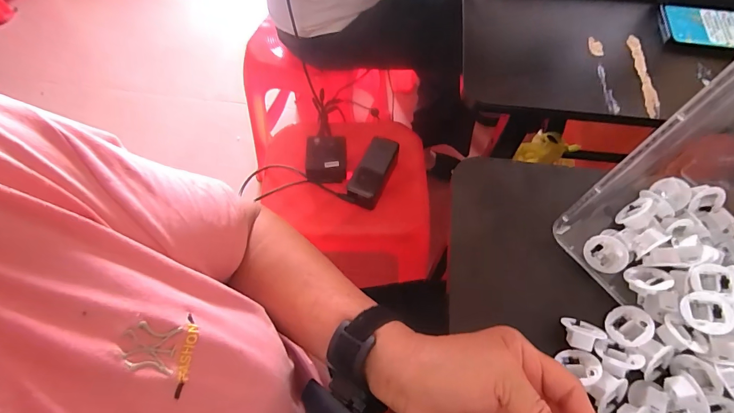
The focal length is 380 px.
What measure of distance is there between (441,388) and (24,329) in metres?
0.216

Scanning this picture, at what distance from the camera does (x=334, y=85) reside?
822 mm

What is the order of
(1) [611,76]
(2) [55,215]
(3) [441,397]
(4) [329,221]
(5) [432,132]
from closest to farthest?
(2) [55,215]
(3) [441,397]
(1) [611,76]
(4) [329,221]
(5) [432,132]

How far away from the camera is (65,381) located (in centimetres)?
16.9

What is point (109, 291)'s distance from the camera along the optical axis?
19.6cm

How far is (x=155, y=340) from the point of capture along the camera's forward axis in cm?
21.0

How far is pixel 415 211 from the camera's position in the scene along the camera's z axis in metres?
0.706

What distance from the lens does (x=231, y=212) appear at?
1.077 ft

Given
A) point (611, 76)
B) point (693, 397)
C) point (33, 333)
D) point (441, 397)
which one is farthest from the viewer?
point (611, 76)

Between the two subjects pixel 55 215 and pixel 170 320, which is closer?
pixel 55 215

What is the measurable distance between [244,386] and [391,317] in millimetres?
112

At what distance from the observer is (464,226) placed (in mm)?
394

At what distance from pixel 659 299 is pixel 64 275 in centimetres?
40.4

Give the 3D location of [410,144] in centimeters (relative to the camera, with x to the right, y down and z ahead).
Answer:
(8.1, -11.6, 71.4)

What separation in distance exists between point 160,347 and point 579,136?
60.5 cm

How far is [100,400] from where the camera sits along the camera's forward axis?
178 mm

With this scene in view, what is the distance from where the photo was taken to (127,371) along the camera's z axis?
19.0 cm

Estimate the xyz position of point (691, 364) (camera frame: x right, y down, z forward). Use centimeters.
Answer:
(24.6, 12.0, 28.9)

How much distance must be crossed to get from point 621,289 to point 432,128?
77.4 centimetres

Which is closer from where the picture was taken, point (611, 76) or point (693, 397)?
point (693, 397)

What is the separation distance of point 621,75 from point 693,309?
29.8 cm

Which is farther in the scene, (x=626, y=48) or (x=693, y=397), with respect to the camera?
(x=626, y=48)

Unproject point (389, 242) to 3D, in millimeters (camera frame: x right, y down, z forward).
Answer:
(41, 66, 693)
